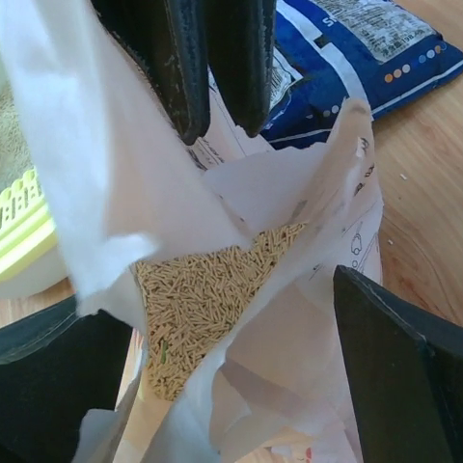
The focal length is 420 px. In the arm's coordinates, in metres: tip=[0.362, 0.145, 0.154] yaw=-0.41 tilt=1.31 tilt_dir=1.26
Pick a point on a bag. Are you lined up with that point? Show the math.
Bag: pixel (285, 357)
Spot straight below the gripper: (305, 339)
Offset right in the image ≈ 0.020 m (measured parallel to the ground, though from here the point appears left of the landing spot)
Offset up in the image ≈ -0.027 m
Image right, in the arm's axes = (cos(yaw), sin(yaw)) = (cos(-0.41), sin(-0.41)) = (0.917, -0.399)
Image up, in the arm's axes = (-sin(yaw), cos(yaw)) = (0.399, 0.917)
Move = offset right × image right + offset up × image up = 0.020 × (0.917, -0.399) + (-0.027) × (0.399, 0.917) = (0.008, -0.033) m
Goal = tip + move = (0.362, 0.145) + (0.008, -0.033) = (0.370, 0.112) m
Distance to move = √(0.008² + (-0.033)²) = 0.034 m
Lined up (within 0.02 m)? 0.034 ≥ 0.02, so no
